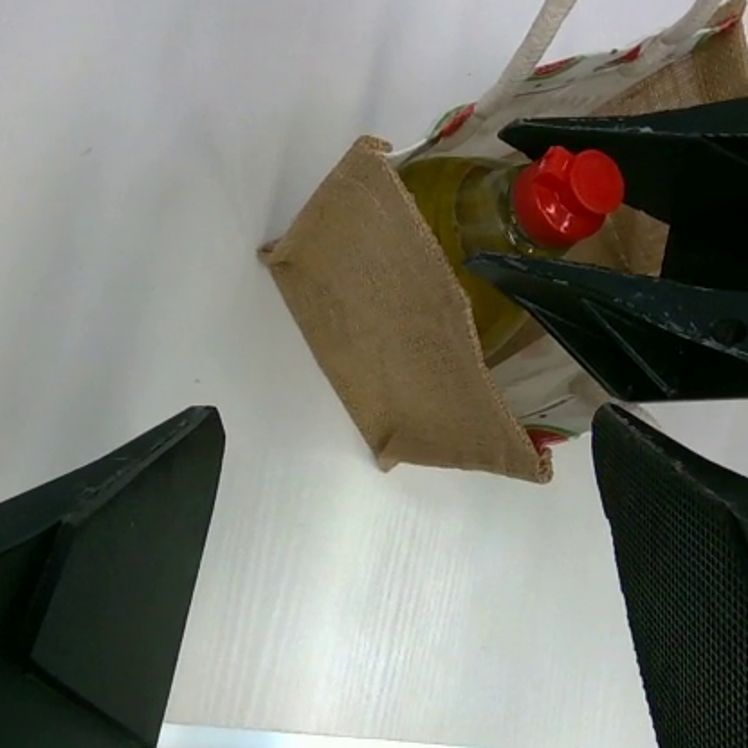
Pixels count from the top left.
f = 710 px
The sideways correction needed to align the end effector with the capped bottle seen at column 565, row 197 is 51 millimeters right.
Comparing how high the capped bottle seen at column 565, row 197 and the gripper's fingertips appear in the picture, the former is higher.
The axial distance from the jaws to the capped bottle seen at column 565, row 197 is 92 millimeters.
